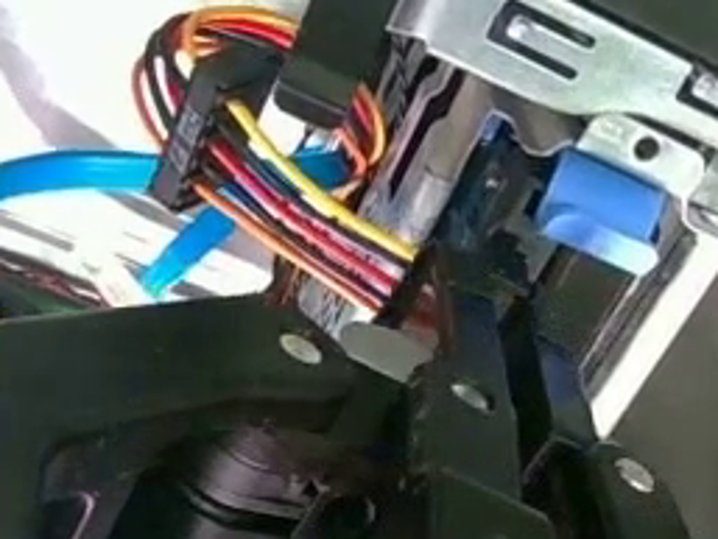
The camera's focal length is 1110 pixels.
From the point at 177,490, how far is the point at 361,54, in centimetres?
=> Around 5.5 centimeters
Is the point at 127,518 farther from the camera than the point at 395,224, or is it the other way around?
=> The point at 395,224
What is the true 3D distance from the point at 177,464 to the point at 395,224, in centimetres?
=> Around 7.1 centimeters
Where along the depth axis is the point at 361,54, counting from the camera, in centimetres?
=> Around 13.1 centimeters
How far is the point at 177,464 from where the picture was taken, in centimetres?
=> Around 10.5 centimeters
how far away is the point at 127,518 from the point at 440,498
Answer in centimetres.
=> Around 3.1 centimeters
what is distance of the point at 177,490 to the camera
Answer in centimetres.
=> Around 10.7 centimeters
